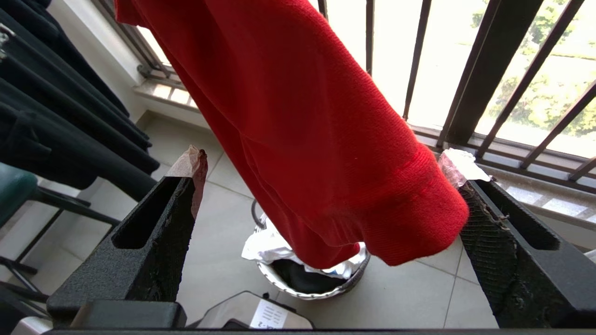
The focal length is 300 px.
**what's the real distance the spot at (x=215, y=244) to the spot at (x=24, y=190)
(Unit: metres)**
Estimated: 0.699 m.

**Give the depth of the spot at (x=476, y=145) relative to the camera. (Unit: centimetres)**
It's about 94.5 cm away.

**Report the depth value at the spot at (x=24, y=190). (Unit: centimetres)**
Looks like 98.3 cm.

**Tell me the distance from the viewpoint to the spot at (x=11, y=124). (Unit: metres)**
About 0.549 m.

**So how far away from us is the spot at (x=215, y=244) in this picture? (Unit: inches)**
It's about 53.1 in away.

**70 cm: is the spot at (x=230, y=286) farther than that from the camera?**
Yes

